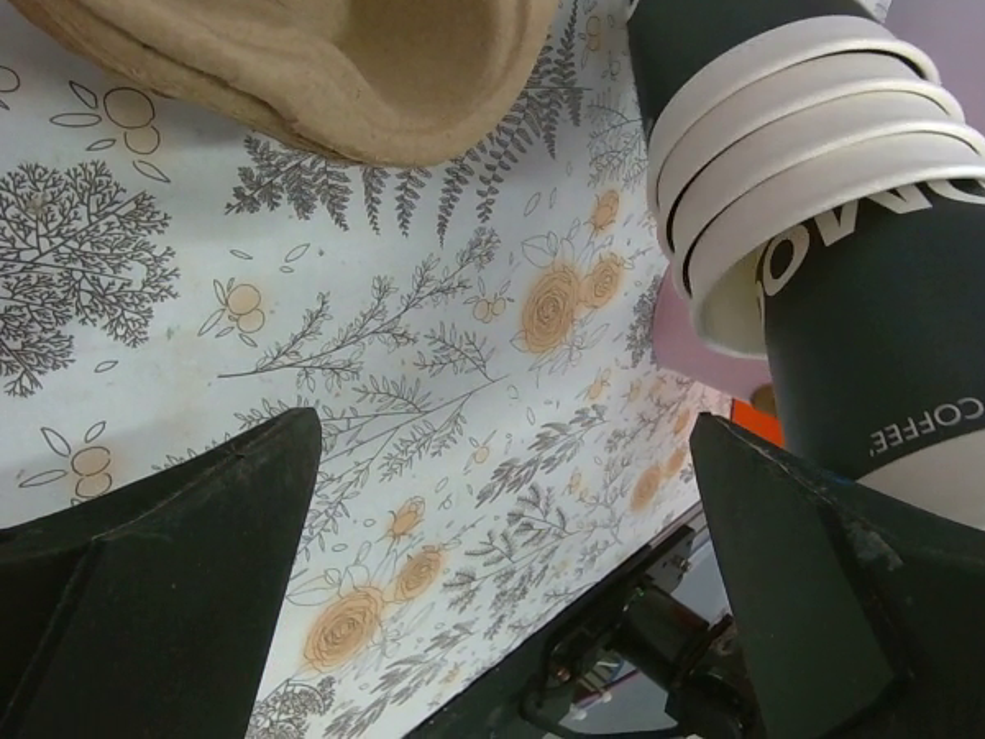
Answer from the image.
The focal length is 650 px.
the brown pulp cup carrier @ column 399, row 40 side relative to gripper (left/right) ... left
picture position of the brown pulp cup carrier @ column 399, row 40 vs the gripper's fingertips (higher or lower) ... higher
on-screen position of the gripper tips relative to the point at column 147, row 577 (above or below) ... above
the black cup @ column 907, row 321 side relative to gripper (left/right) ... right
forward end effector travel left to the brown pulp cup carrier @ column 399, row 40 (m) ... 0.062
